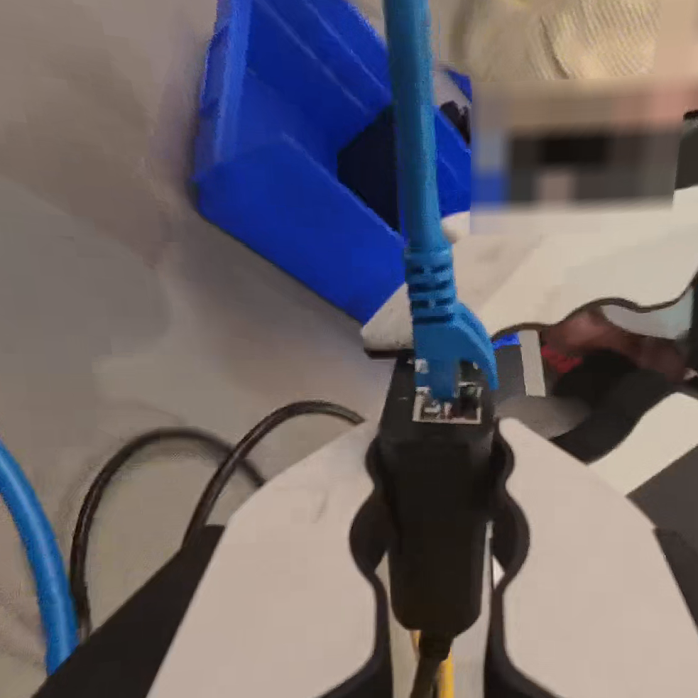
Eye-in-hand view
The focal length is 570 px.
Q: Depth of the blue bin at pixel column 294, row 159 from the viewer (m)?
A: Approx. 0.395 meters
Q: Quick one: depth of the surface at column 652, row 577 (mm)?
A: Approx. 73 millimeters
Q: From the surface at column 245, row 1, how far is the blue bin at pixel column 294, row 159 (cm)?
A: Approx. 18.7 centimeters
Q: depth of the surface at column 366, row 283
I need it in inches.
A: Approx. 19.3 inches
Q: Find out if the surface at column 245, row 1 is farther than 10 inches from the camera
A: Yep
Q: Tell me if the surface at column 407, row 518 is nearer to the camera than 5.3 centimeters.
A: Nope
